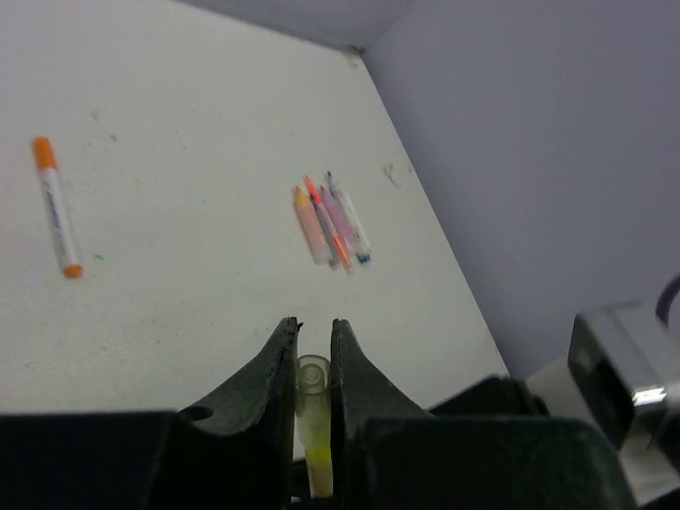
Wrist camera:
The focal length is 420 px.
Q1. Which is closest to the camera between the spot at pixel [116, 49] and the spot at pixel [354, 273]?
A1. the spot at pixel [116, 49]

Q2. Find the depth of the spot at pixel [176, 343]. Answer in centimetres. Roughly is fine.
A2. ~36 centimetres

Q3. How far does the camera sit from the spot at pixel [337, 42], in centimetres? Roughly is fine.
A3. ~81 centimetres

Q4. Let me know the depth of the spot at pixel [172, 225]. Answer in centimetres. Roughly is fine.
A4. ~41 centimetres

Q5. What is the depth value of the spot at pixel [444, 149], in centimetres? Roughly is fine.
A5. ~80 centimetres

Q6. What distance is there between the spot at pixel [337, 42] and the spot at pixel [172, 225], in centimetres? Roughly is fine.
A6. ~57 centimetres

